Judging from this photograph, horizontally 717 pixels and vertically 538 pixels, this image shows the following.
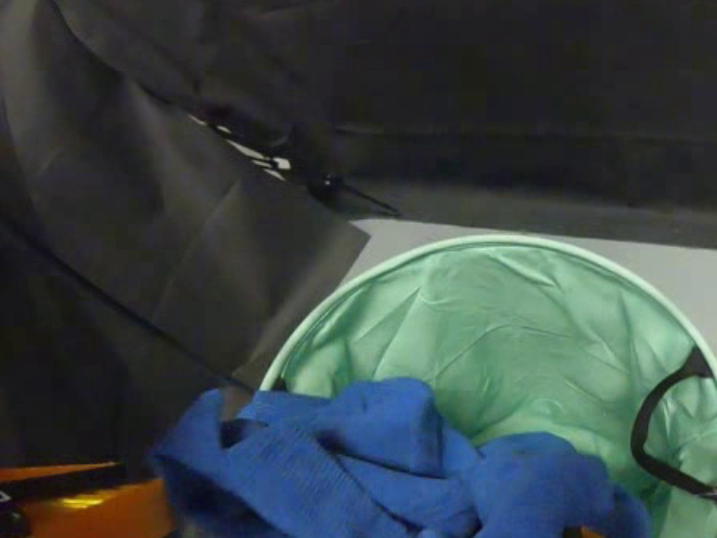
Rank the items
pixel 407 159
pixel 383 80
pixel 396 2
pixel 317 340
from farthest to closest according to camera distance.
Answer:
pixel 407 159, pixel 383 80, pixel 396 2, pixel 317 340

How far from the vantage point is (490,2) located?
1.885ft

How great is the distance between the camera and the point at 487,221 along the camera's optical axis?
1050 mm

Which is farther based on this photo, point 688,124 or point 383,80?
point 383,80

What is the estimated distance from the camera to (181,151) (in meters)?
0.888

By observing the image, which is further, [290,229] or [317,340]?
[290,229]

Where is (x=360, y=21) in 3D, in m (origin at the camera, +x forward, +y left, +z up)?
(0.667, 0.029, 0.399)

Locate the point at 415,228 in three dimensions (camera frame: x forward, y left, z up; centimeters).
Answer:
(112.1, -12.1, 10.1)

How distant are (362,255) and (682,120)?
28.14 inches

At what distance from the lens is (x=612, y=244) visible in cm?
99.1

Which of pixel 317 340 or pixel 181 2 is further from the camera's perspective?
pixel 181 2

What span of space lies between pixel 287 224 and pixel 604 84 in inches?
25.22

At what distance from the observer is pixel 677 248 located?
90.9 centimetres

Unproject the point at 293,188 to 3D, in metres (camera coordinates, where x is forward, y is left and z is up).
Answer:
(1.006, 0.135, 0.179)

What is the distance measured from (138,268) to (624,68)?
2.809ft

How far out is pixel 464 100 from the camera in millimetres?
759

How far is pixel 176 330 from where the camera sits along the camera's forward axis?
2.982 feet

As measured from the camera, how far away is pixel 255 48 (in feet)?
2.512

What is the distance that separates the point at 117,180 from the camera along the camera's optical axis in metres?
0.862

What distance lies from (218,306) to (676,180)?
860 mm

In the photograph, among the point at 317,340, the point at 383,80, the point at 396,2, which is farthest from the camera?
the point at 383,80

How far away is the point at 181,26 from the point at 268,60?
6.92 inches

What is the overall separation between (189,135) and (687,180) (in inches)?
34.61
